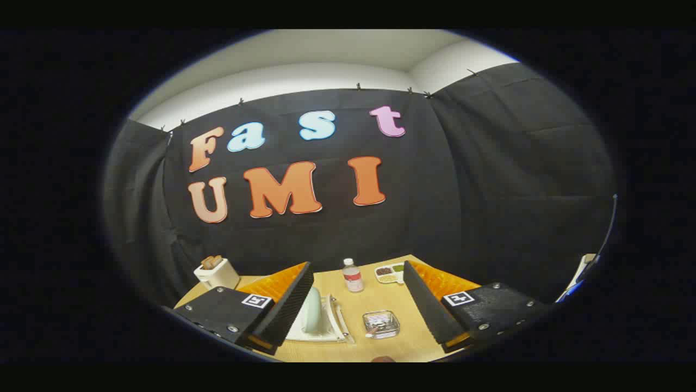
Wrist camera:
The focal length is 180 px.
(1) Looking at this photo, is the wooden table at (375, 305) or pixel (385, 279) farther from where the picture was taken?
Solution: Pixel (385, 279).
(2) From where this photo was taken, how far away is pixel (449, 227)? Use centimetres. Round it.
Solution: 92 centimetres.
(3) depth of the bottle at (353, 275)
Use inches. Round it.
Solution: 21 inches.
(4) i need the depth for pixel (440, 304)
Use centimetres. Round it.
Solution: 7 centimetres.
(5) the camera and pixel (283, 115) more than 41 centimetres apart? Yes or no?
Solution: Yes.
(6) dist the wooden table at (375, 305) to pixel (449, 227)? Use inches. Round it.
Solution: 27 inches.
